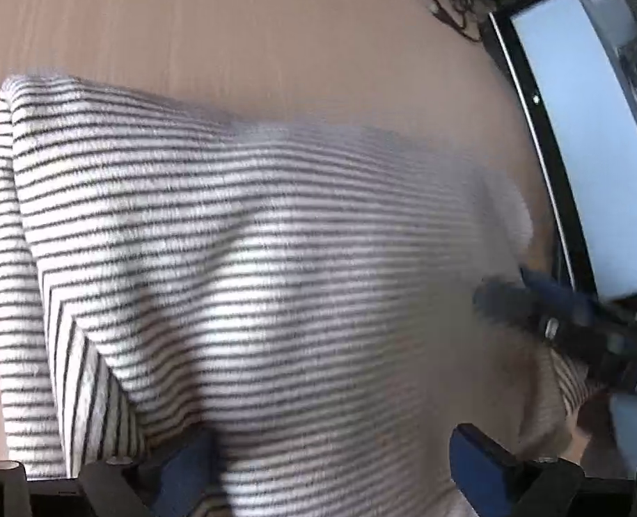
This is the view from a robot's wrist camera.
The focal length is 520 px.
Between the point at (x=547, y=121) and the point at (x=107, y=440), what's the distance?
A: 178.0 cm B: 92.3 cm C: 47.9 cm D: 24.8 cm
C
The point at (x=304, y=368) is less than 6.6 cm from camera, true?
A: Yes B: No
B
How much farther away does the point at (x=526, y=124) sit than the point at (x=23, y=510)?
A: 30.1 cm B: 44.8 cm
B
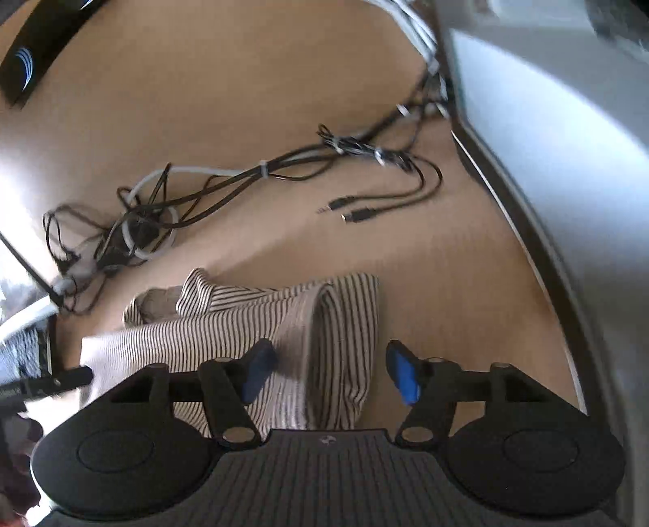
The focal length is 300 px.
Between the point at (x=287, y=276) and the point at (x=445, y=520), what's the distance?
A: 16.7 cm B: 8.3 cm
A
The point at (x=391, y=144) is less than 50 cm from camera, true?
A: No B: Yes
B
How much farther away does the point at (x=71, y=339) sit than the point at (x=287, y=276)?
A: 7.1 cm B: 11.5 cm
A
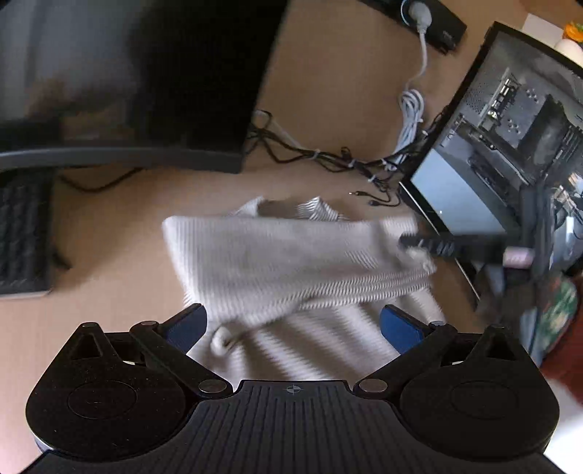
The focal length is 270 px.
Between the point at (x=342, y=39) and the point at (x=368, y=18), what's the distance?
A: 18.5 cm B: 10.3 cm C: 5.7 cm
C
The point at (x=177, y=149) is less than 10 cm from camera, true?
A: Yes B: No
B
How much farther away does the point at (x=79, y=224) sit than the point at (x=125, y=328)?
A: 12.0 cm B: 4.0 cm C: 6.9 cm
B
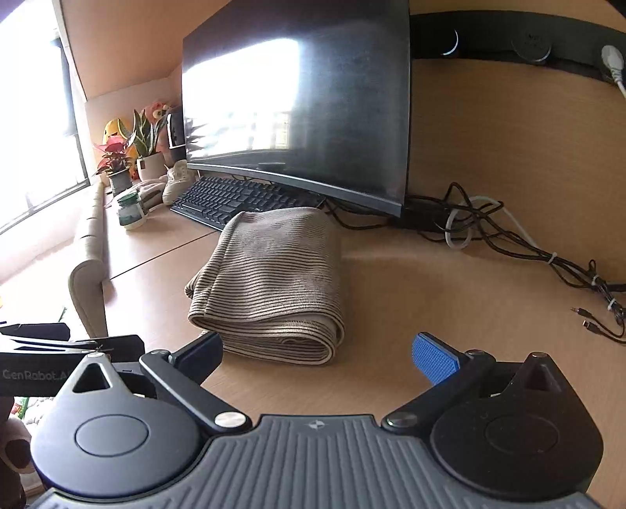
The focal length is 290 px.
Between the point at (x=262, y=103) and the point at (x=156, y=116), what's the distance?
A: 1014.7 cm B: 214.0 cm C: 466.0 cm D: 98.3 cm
D
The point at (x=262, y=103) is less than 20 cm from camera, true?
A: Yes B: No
B
